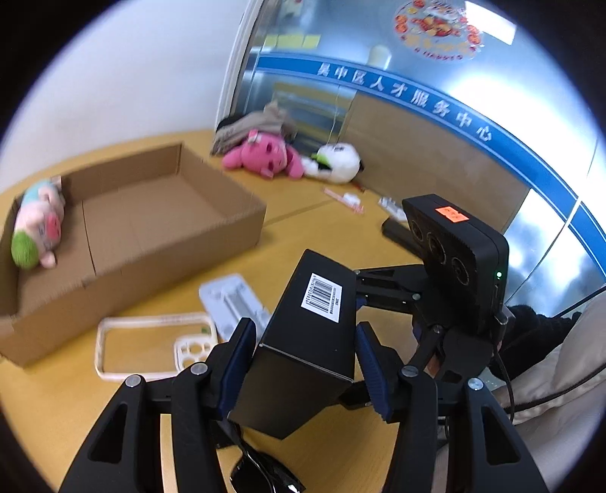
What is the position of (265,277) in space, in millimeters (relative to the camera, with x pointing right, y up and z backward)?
(-57, -22, -332)

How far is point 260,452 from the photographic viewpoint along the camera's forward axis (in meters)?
0.154

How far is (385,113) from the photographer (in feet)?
2.060

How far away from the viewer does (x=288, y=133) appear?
28.04 inches

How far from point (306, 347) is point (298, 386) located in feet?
0.066

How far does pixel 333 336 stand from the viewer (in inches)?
4.55

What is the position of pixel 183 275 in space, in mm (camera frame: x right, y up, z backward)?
(-153, -17, -264)

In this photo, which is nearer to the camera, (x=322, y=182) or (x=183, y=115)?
(x=322, y=182)

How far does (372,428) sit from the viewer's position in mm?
200

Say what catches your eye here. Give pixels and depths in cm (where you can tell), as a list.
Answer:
- open cardboard tray [171,242]: 21.3 cm
- white stand [231,303]: 25.5 cm
- panda plush [337,161]: 63.9 cm
- plush pig [36,227]
- phone case [152,349]: 19.7 cm
- black box [303,349]: 9.9 cm

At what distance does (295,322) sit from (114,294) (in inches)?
8.13

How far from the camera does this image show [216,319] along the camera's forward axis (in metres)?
0.242

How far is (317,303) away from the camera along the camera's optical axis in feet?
0.442

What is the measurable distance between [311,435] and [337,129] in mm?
893

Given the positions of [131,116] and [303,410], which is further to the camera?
[131,116]

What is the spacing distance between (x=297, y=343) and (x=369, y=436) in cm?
19.2

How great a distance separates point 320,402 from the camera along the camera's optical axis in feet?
0.336

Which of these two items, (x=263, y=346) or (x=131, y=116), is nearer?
(x=263, y=346)
